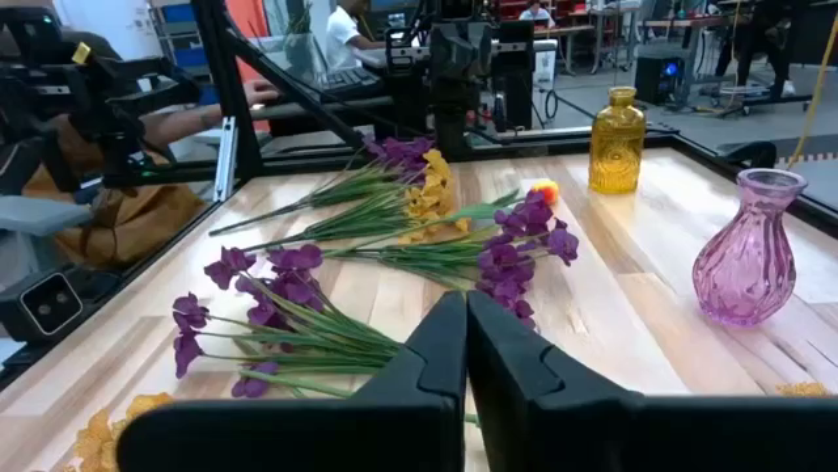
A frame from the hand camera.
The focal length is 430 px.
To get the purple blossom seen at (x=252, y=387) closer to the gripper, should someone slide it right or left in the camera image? Right
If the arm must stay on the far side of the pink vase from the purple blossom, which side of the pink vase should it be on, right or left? Right
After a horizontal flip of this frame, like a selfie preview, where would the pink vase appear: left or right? Left
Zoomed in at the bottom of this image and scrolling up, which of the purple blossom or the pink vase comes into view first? The purple blossom
